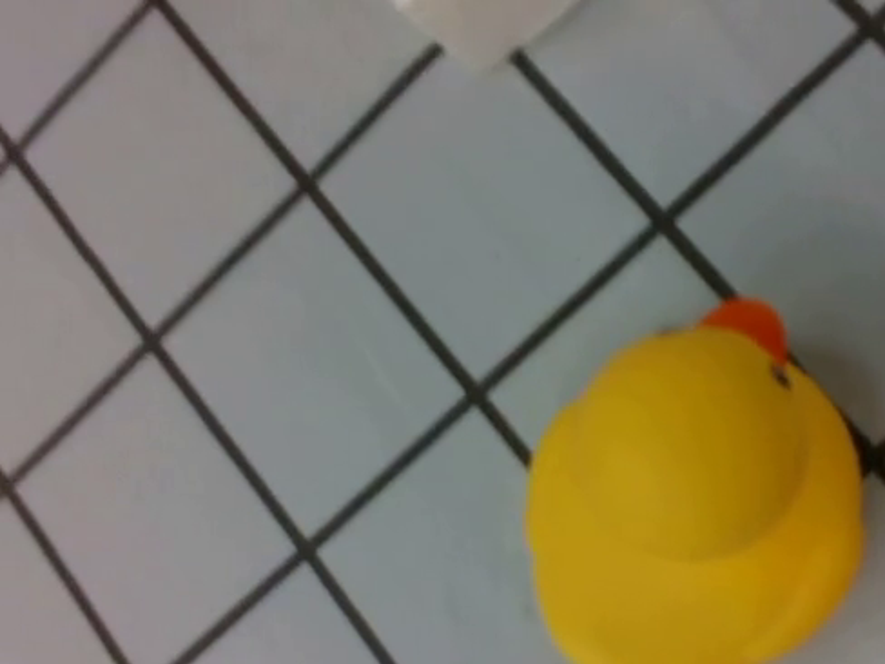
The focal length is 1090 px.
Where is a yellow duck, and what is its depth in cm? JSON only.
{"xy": [695, 527], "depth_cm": 13.0}
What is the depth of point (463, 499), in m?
0.18
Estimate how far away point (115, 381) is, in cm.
21.1
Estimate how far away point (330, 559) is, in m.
0.19
